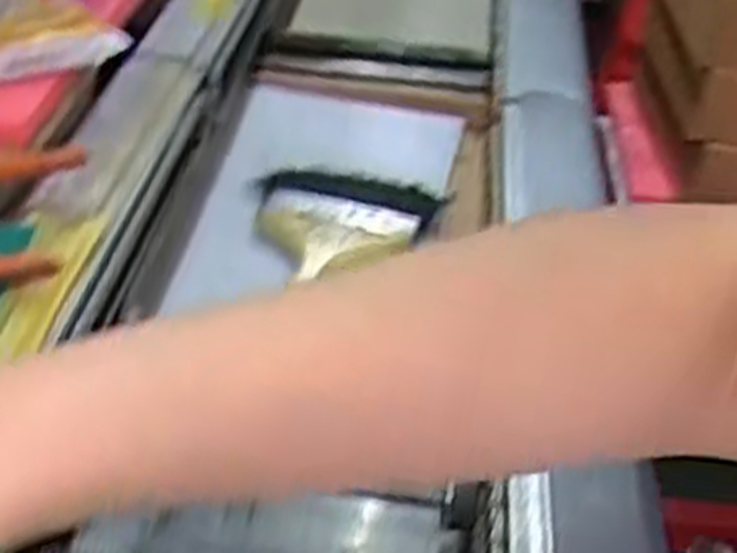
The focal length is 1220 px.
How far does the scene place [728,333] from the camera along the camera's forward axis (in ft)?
1.03

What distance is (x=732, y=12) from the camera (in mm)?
1196

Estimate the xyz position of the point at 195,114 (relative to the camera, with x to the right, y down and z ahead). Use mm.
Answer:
(-101, -94, 709)

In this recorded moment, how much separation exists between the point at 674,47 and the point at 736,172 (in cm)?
15.4

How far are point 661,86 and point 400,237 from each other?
0.50 metres

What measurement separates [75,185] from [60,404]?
318mm

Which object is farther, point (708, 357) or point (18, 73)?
point (18, 73)

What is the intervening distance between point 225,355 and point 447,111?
68.3 centimetres

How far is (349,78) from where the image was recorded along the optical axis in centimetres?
96.8

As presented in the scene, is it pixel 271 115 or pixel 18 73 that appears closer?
pixel 18 73

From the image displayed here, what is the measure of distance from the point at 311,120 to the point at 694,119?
412mm

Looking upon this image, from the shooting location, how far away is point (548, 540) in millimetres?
389

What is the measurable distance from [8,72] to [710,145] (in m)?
0.79

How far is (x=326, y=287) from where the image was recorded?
0.30m

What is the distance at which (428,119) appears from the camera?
938 mm

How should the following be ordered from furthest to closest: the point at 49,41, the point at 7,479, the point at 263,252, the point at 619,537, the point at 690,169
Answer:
the point at 690,169
the point at 263,252
the point at 49,41
the point at 619,537
the point at 7,479

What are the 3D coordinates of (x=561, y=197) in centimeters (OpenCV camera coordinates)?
(9.6, -4.0, 63.6)

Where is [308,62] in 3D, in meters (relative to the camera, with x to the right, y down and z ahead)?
(-0.049, -0.171, 0.989)

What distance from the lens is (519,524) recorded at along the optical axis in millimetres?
396

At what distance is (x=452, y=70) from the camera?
0.97m

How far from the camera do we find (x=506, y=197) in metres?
0.64

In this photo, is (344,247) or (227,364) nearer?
(227,364)

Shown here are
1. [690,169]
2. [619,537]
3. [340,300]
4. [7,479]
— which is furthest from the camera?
[690,169]
